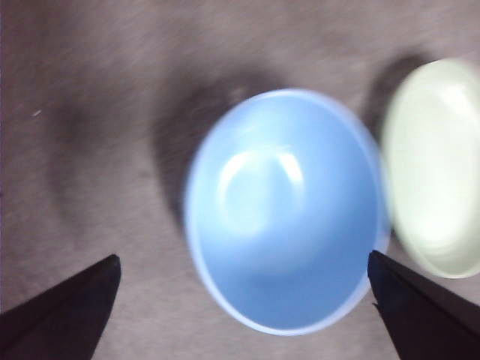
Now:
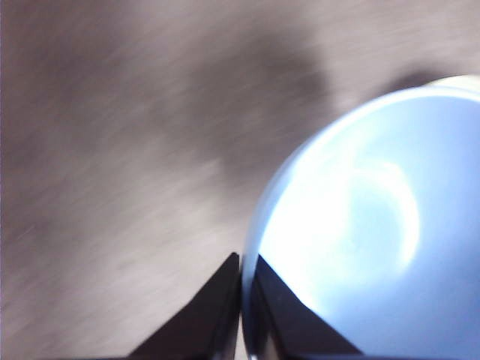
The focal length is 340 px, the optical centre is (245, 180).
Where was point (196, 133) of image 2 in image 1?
[230, 56]
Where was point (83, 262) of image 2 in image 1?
[97, 164]
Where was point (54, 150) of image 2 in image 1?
[84, 33]
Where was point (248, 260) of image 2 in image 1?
moved
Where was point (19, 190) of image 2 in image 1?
[37, 67]
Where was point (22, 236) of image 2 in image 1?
[32, 119]
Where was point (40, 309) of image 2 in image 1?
[39, 208]
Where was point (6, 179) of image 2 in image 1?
[25, 51]
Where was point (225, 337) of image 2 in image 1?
on the gripper
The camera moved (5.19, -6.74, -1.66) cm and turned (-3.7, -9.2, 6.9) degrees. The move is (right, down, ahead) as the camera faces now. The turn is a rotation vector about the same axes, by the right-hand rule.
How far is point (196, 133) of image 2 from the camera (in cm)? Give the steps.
Same point in image 1: (230, 56)
Lens distortion: small
Without the rotation = (230, 56) rotated by (3.7, 9.2, -6.9) degrees = (268, 30)
Disparity in y = 30 - 133 = -103 px
Pixels from centre = 30 - 180 = -150 px
Depth = (focal length × move down - pixels from centre × move ahead) / disparity = (340 × (-6.74) - (-150) × (-1.66)) / (-103) = (-2291.6 - 249) / (-103) = -2540.6 / (-103) = 24.7 cm
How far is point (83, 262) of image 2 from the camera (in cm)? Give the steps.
Same point in image 1: (97, 164)
Lens distortion: small
Without the rotation = (97, 164) rotated by (3.7, 9.2, -6.9) degrees = (156, 157)
Disparity in y = 157 - 262 = -105 px
Pixels from centre = 157 - 180 = -23 px
Depth = (focal length × move down - pixels from centre × move ahead) / disparity = (340 × (-6.74) - (-23) × (-1.66)) / (-105) = (-2291.6 - 38.18) / (-105) = -2329.78 / (-105) = 22.2 cm
